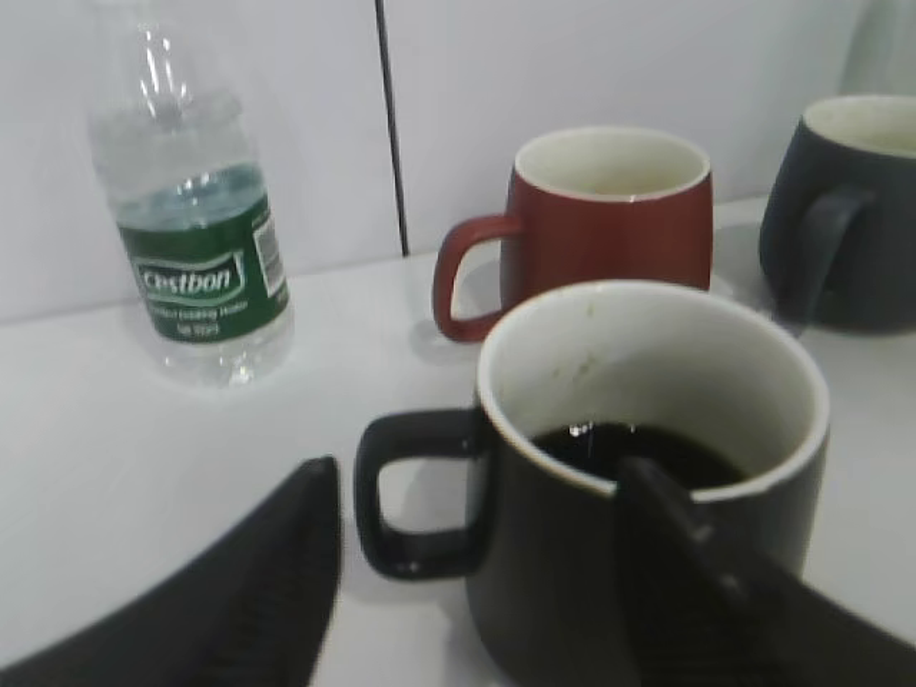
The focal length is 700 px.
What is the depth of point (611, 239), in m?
0.262
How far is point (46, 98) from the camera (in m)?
0.315
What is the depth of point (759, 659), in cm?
6.5
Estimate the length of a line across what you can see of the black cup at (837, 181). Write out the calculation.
Real span ≈ 11.1 cm
Edge pixels: (837, 98), (837, 327)
Span in the image = 327 - 98 = 229 px
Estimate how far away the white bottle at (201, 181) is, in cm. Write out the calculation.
Real span ≈ 5.6 cm
Edge pixels: (112, 209), (257, 165)
Span in the image = sqrt((257 - 112)^2 + (209 - 165)^2) = 152 px
Depth = focal length * real span / span in the image = 700 * 5.6 / 152 = 25.8 cm
